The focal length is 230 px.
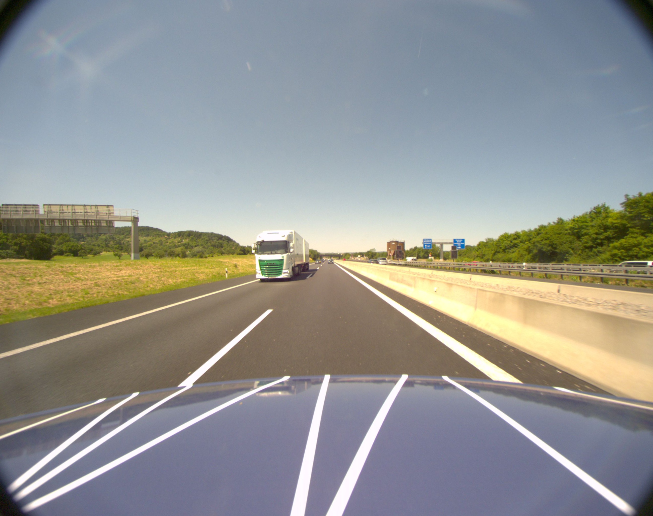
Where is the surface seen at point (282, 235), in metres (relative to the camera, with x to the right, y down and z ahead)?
(-3.30, -1.79, 16.65)

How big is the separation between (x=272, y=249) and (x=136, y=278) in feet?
33.0

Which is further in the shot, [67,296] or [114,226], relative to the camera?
[114,226]

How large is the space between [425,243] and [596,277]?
201 feet

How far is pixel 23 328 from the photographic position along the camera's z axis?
640 cm

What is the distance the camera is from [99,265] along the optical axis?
18.2m

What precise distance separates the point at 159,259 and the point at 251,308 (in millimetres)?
28867

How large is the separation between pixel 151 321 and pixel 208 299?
140 inches

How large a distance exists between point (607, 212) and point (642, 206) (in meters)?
7.39

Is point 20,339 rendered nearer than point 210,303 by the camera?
Yes

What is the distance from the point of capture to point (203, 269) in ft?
89.1

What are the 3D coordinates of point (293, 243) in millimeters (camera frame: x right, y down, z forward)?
(-2794, -1387, 18797)

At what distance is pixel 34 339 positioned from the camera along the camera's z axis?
17.6ft

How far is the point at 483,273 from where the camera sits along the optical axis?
2612cm

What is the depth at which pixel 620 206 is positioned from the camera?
3811 centimetres

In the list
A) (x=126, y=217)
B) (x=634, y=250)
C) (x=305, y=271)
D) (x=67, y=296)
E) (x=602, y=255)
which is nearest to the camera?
(x=67, y=296)

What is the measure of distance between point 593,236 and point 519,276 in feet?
112

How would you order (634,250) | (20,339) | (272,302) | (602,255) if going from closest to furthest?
1. (20,339)
2. (272,302)
3. (634,250)
4. (602,255)

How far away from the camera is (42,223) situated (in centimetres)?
3234

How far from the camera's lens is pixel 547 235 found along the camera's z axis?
2093 inches

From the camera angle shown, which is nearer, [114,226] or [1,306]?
[1,306]

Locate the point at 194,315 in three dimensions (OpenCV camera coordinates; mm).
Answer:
(-4181, 1724, 7186)

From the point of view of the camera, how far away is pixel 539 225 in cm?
5882
